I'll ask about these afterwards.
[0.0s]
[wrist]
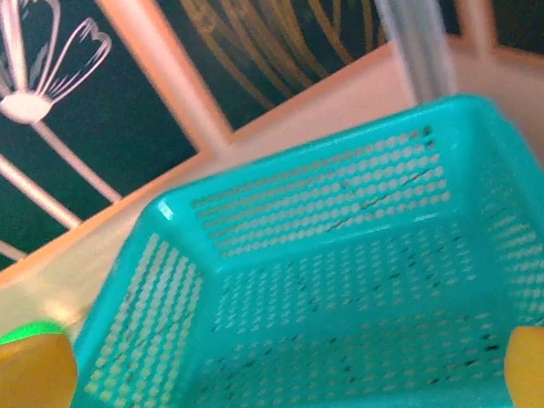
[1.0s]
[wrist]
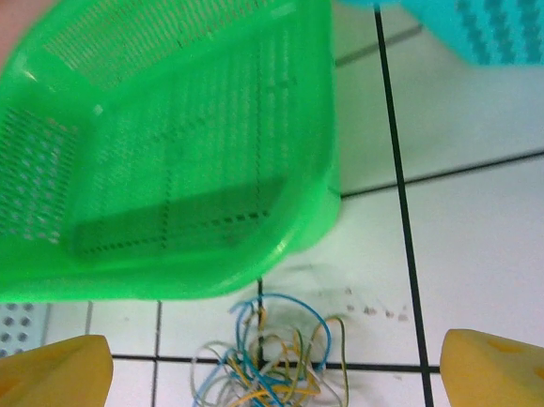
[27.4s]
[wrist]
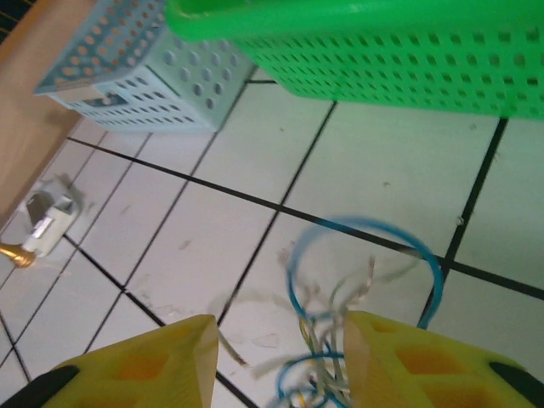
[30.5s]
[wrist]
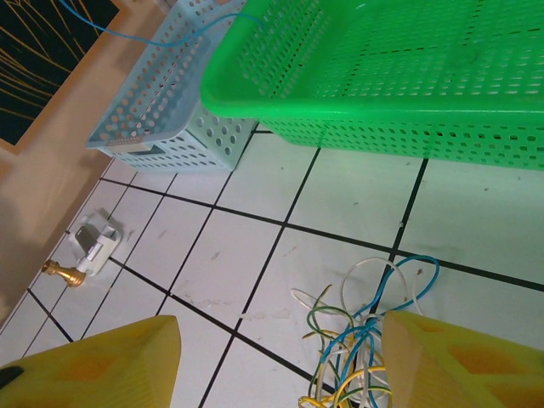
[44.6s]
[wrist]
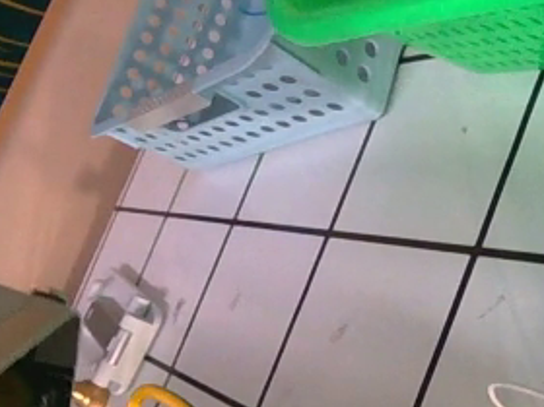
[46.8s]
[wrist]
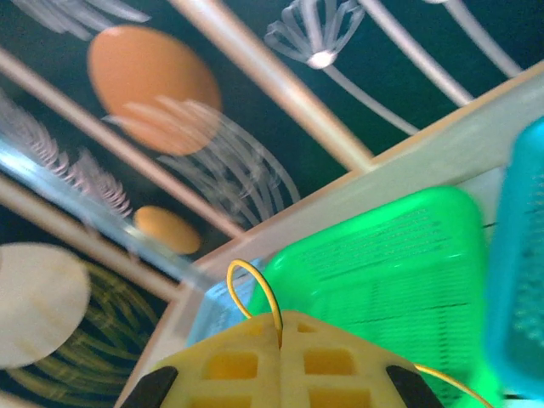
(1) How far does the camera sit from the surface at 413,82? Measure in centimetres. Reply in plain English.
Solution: Looking through the camera, the surface at 413,82 is about 41.8 cm away.
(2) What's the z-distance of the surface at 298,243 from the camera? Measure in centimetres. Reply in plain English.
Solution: The depth of the surface at 298,243 is 56.0 cm.
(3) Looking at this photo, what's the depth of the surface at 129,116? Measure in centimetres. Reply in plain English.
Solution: The camera is separated from the surface at 129,116 by 60.0 cm.
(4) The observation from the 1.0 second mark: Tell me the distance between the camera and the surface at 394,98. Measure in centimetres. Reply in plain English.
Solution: Along the camera's viewing axis, the surface at 394,98 is 23.4 cm out.
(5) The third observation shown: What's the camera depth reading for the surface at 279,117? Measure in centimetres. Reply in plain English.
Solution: The camera sees the surface at 279,117 at a depth of 25.0 cm.
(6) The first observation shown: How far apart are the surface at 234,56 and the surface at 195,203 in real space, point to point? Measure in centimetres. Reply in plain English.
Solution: The surface at 195,203 lies at a distance from the surface at 234,56 of about 15.9 cm.
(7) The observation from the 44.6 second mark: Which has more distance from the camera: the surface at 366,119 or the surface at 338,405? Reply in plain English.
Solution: For the surface at 338,405 versus the surface at 366,119, the deeper object is the surface at 366,119.
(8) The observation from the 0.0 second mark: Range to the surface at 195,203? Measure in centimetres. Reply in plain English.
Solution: The surface at 195,203 has a depth from the camera of 45.9 cm.
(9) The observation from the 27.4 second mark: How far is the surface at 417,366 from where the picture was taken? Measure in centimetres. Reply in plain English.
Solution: The surface at 417,366 has a depth from the camera of 7.2 cm.
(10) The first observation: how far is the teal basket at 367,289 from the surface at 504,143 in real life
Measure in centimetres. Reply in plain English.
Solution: The estimated distance from the teal basket at 367,289 to the surface at 504,143 is 16.7 cm.
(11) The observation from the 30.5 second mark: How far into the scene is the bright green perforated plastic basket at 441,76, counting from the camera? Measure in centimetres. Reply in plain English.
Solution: The camera is separated from the bright green perforated plastic basket at 441,76 by 27.7 cm.
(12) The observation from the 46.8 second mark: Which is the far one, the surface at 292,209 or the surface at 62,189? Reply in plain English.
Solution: Between the surface at 292,209 and the surface at 62,189, the object deeper in the scene is the surface at 62,189.
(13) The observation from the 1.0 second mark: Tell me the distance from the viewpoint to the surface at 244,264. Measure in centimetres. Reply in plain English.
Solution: Judging by eye, the surface at 244,264 is 14.6 cm from the camera.
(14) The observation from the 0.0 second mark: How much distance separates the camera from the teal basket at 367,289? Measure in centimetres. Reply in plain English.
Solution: Looking through the camera, the teal basket at 367,289 is about 38.9 cm away.
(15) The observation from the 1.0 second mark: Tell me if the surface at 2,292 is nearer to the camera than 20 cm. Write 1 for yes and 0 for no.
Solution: 0
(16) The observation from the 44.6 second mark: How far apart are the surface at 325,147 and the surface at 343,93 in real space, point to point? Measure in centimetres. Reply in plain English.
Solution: The straight-line distance between the surface at 325,147 and the surface at 343,93 is 5.3 cm.
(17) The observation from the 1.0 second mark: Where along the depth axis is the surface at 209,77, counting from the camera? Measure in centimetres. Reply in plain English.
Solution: The image puts the surface at 209,77 at a depth of 33.5 cm.
